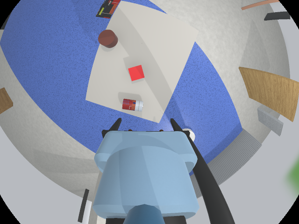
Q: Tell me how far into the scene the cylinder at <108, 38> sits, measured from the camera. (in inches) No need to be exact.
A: 9
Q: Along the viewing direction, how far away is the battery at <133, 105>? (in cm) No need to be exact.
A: 31
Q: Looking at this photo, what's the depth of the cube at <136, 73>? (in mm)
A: 270
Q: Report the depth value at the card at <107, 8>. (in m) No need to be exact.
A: 0.20
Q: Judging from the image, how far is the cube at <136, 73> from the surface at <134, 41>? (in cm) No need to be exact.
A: 10
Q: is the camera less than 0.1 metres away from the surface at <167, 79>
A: no
